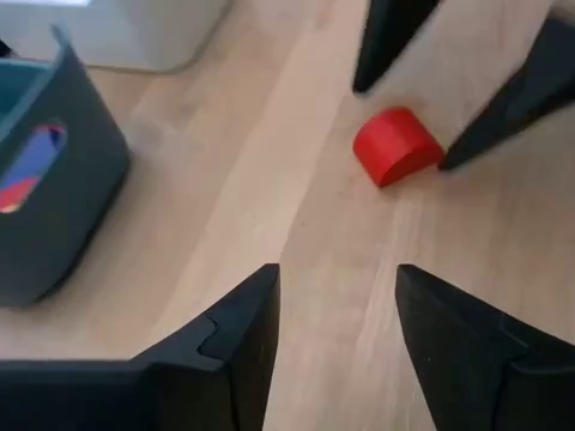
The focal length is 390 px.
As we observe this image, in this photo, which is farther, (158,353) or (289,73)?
(289,73)

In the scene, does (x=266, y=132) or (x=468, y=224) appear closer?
(x=468, y=224)

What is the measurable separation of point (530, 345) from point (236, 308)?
52 millimetres

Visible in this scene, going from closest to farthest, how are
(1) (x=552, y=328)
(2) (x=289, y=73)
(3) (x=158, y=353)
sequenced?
(3) (x=158, y=353), (1) (x=552, y=328), (2) (x=289, y=73)

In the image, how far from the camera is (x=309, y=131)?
228 millimetres

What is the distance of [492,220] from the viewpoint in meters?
0.178

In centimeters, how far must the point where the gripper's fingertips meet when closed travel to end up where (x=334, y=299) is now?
7.1

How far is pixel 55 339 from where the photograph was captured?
19.8 cm

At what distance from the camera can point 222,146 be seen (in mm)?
237

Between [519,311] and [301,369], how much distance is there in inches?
3.73

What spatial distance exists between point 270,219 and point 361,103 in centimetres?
9.0

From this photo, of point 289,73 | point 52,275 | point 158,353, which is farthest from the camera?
point 289,73

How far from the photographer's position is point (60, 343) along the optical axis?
0.645ft

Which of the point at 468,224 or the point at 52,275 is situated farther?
the point at 52,275

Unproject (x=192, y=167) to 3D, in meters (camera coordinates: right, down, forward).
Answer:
(-0.057, -0.029, 0.234)

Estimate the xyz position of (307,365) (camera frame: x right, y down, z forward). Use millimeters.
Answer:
(9, 65, 166)

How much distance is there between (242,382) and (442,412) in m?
0.042

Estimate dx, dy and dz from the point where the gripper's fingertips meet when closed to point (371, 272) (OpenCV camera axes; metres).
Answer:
(0.026, 0.006, 0.071)

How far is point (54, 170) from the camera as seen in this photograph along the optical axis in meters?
0.186

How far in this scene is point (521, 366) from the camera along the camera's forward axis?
2.12 inches

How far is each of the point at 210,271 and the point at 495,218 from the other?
14.1 centimetres

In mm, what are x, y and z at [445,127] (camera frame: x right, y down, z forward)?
(86, -48, 209)

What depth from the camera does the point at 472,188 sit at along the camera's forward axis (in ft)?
0.618

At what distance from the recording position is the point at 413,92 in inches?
8.86

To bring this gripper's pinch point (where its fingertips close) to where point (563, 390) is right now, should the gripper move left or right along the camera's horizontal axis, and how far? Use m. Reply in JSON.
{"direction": "right", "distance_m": 0.019}

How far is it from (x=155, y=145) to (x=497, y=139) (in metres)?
0.195

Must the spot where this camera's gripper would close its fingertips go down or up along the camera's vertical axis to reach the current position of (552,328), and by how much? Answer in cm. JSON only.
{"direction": "down", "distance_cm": 2.6}
